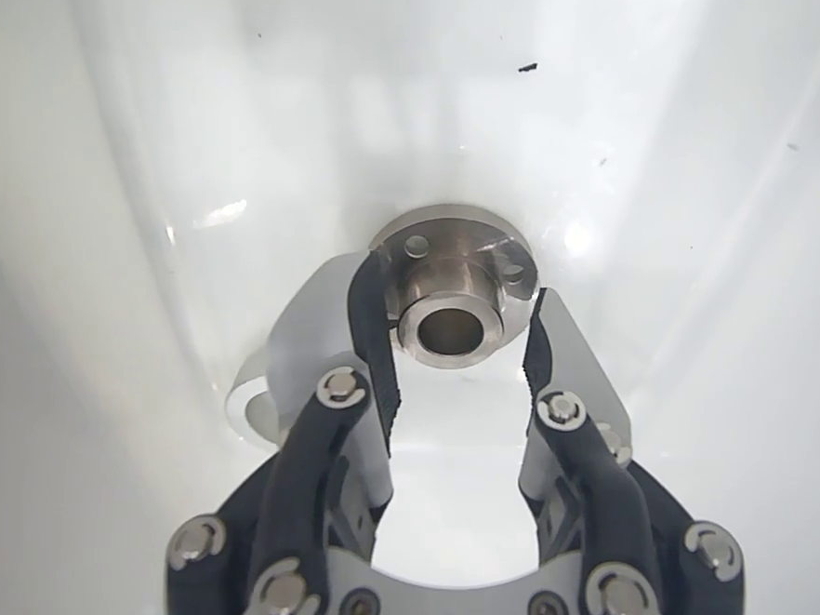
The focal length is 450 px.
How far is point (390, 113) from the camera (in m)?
0.11
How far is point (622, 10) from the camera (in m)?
0.10
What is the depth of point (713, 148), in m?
0.12
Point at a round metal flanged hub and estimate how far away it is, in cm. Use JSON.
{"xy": [463, 283], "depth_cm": 11.9}
